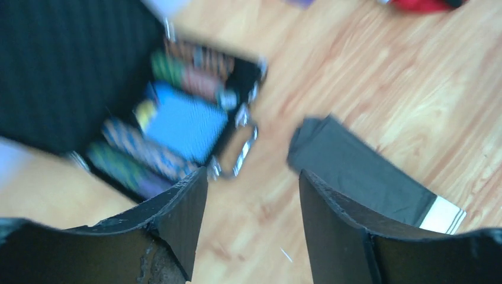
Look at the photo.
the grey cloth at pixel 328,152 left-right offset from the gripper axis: right by 4.3in
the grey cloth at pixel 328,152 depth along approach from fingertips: 5.9in
